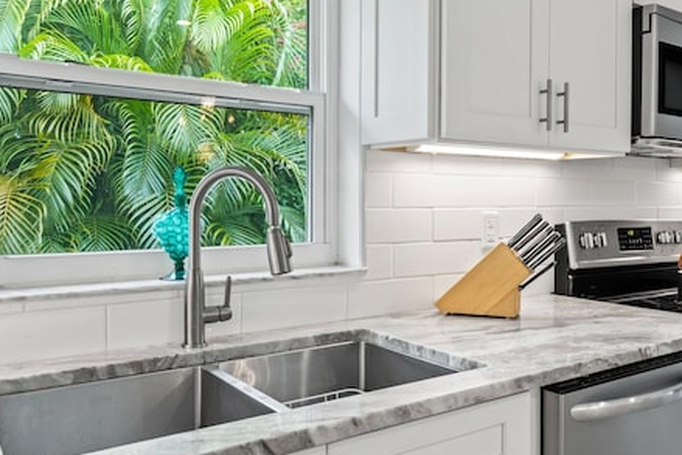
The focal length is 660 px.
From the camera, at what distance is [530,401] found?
4.33 ft

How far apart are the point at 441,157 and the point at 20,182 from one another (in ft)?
3.71

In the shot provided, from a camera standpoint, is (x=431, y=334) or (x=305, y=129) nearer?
(x=431, y=334)

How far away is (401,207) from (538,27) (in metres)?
0.64

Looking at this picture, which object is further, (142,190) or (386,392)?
(142,190)

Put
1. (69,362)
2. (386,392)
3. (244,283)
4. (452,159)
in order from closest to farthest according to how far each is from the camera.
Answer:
(386,392)
(69,362)
(244,283)
(452,159)

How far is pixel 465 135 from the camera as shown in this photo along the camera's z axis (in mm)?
1648

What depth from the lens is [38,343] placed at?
145cm

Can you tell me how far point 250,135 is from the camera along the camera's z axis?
184cm

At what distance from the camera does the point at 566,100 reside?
1.81 metres

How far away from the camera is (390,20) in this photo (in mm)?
1740

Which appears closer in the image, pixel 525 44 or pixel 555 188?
pixel 525 44

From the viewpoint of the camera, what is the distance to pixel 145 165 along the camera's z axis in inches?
66.9

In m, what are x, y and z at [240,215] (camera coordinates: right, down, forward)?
(-0.27, -0.03, 1.83)

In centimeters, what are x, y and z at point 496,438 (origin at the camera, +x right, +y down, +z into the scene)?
(30, 41, 126)

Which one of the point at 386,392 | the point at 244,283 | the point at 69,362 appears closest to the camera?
the point at 386,392

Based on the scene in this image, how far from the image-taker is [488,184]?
6.97ft

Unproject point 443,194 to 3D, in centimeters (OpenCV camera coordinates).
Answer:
(32, -10, 203)

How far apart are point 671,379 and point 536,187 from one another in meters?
0.88

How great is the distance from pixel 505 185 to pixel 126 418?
4.44 feet

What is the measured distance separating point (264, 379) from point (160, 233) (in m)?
0.43

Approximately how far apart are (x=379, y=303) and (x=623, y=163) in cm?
123

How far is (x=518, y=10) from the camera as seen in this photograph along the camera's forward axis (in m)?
1.73
